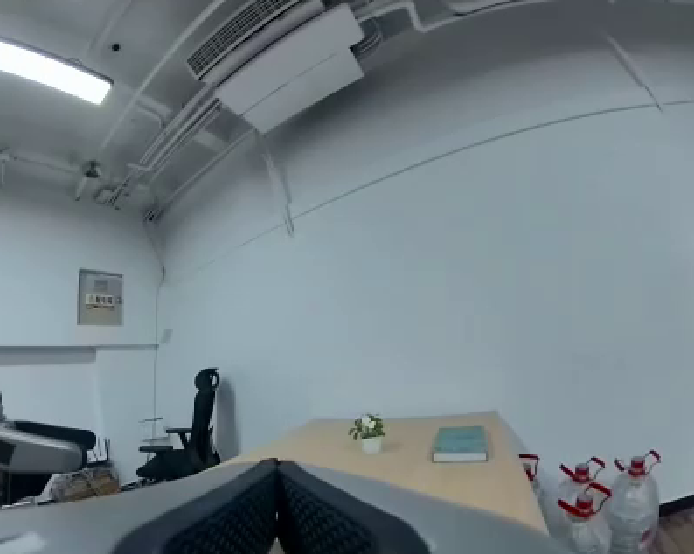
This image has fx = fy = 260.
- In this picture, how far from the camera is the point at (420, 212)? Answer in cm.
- Around 149.9 cm
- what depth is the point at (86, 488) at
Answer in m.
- Around 0.942 m
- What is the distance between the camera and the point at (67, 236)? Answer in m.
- Around 1.602 m
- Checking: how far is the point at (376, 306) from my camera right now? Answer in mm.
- Around 1481 mm
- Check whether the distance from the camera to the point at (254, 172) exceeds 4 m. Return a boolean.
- False
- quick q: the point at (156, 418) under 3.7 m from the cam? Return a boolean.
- True
